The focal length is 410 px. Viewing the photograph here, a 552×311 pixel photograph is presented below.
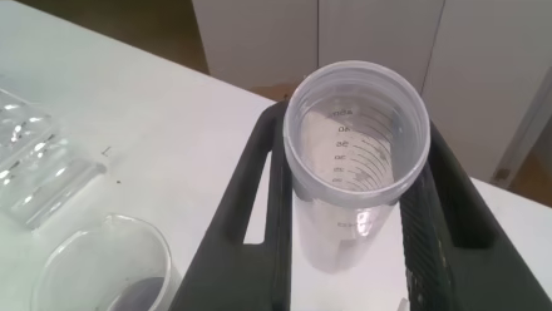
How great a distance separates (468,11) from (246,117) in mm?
784

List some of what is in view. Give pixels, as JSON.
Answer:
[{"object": "tube", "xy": [343, 213]}]

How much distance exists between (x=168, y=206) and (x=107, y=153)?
10.6cm

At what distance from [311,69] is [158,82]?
3.538 ft

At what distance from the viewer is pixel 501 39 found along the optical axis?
868mm

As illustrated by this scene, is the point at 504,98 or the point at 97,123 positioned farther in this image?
the point at 504,98

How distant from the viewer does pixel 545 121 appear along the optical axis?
0.87 meters

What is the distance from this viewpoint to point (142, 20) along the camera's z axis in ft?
6.60

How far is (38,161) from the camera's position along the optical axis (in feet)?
1.25

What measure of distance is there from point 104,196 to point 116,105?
12.9 cm

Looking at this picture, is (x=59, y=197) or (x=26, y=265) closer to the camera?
(x=26, y=265)

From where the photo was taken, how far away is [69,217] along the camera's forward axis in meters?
0.40

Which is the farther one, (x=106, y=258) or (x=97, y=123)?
(x=97, y=123)

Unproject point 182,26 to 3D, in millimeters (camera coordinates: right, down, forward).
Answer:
(-440, -613, 1949)

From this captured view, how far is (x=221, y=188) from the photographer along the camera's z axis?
0.41m

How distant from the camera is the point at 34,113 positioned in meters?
0.40

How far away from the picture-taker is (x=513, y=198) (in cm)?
36.7

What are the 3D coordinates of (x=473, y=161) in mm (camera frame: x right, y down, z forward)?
(548, 16, 1088)
